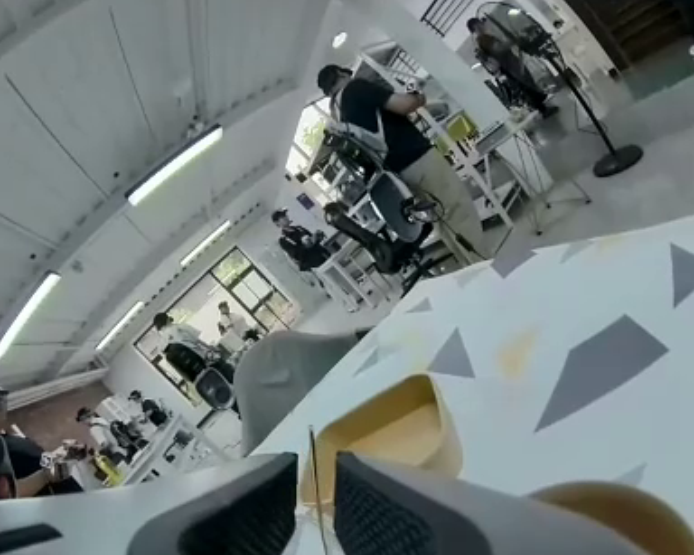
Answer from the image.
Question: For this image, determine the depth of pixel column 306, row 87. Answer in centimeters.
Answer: In camera coordinates, pixel column 306, row 87 has a depth of 344.5 centimeters.

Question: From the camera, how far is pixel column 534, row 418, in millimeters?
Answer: Along the camera's viewing axis, pixel column 534, row 418 is 186 millimeters out.

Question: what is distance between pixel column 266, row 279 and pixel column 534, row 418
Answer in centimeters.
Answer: In the real scene, pixel column 266, row 279 and pixel column 534, row 418 are separated by 438.5 centimeters, point to point.

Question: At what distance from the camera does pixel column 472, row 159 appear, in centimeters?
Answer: The distance between the lens and pixel column 472, row 159 is 237.7 centimeters.

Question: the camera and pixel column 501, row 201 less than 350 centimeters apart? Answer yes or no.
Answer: yes

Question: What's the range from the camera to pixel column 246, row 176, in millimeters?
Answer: From where the picture was taken, pixel column 246, row 176 is about 4370 millimeters away.

